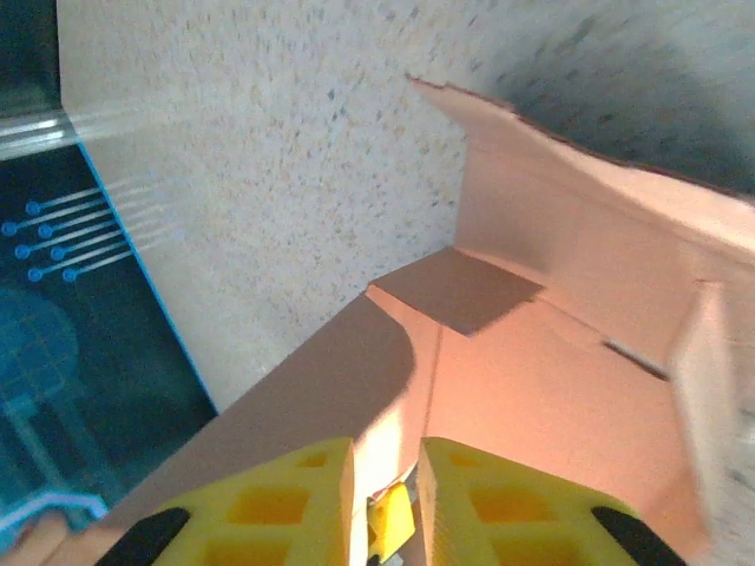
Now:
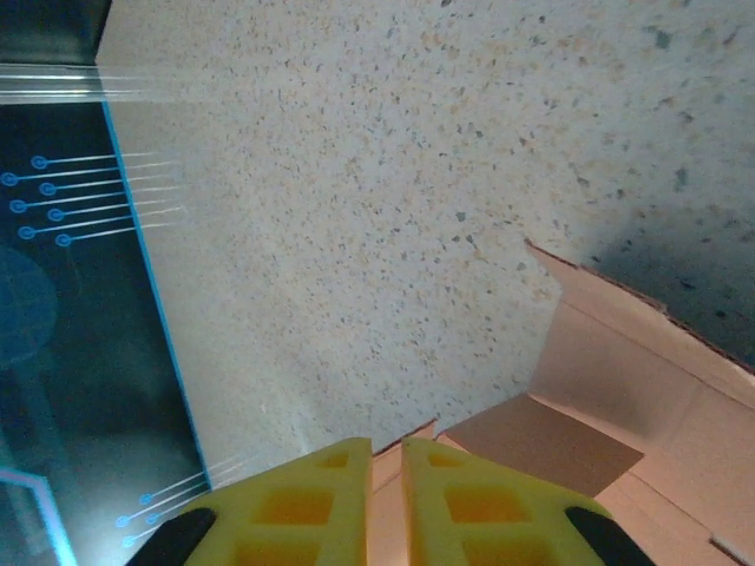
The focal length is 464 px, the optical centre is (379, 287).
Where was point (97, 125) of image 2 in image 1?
[78, 164]
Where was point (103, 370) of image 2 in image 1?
[130, 389]
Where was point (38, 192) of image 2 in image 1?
[37, 236]
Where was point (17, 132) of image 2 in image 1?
[7, 185]
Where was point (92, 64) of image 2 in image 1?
[60, 108]
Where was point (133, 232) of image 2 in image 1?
[132, 256]
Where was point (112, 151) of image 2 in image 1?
[96, 185]
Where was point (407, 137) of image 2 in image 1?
[279, 45]
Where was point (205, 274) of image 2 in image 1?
[190, 262]
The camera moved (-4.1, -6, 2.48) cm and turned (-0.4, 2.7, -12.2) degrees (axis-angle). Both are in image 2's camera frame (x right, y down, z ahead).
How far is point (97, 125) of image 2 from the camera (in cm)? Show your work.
In image 1: (78, 164)
Lens distortion: small
Corrected for the turn = (78, 164) rotated by (0.4, -2.7, 12.2) degrees = (80, 91)
Shift in y = 91 - 125 = -34 px
Pixels from centre = 91 - 287 = -196 px
Depth = (focal length * move down - pixels from centre * move ahead) / shift = (464 * (-6) - (-196) * 2.48) / (-34) = (-2784 - (-486.08)) / (-34) = -2297.92 / (-34) = 67.6 cm
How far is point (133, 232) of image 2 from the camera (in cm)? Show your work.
In image 1: (132, 256)
Lens distortion: small
Corrected for the turn = (132, 256) rotated by (0.4, -2.7, 12.2) degrees = (116, 197)
Shift in y = 197 - 232 = -35 px
Pixels from centre = 197 - 287 = -90 px
Depth = (focal length * move down - pixels from centre * move ahead) / shift = (464 * (-6) - (-90) * 2.48) / (-35) = (-2784 - (-223.2)) / (-35) = -2560.8 / (-35) = 73.2 cm
